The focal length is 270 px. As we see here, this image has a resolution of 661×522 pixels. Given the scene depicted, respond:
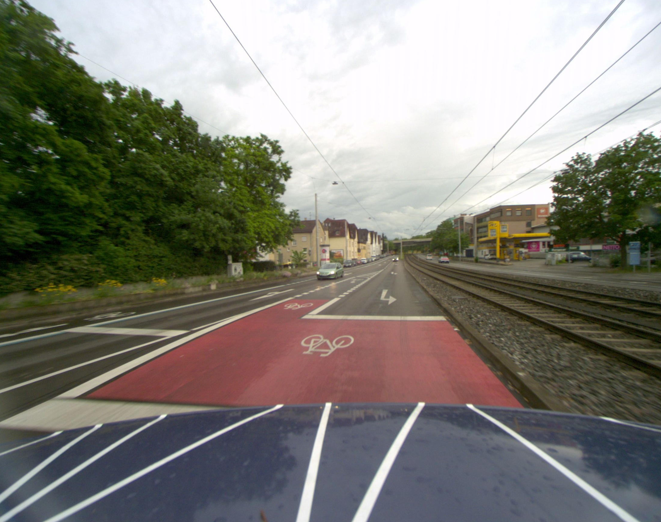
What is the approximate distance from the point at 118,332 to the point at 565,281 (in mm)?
21093

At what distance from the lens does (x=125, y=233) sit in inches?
609

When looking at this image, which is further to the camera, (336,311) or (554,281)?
(554,281)

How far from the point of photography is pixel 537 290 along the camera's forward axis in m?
13.4

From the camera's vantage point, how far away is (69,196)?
1029 cm

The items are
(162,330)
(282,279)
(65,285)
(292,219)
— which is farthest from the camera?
(292,219)

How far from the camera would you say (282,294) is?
14834 millimetres

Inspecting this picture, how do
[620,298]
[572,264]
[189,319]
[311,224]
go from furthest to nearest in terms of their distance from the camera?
[311,224], [572,264], [620,298], [189,319]

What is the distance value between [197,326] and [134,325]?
6.84 ft

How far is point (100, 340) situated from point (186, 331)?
176 centimetres

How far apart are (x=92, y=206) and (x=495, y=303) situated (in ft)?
55.6

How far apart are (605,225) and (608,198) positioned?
15.3ft

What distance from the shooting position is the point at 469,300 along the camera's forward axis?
11075 millimetres

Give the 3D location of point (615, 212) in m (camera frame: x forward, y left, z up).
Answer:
(24.90, -25.53, 4.37)

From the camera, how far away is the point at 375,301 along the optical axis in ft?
35.2

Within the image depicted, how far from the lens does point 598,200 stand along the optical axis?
2646 cm

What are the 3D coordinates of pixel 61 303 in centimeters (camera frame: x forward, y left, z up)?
(930, 918, -146)

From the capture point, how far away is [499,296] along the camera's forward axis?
41.8ft

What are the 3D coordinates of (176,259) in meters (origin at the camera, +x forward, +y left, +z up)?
(17.83, 10.05, 0.06)

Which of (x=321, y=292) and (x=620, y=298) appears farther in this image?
(x=321, y=292)

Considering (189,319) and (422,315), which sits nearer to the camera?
(422,315)

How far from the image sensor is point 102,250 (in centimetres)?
1386

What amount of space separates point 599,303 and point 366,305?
790 centimetres
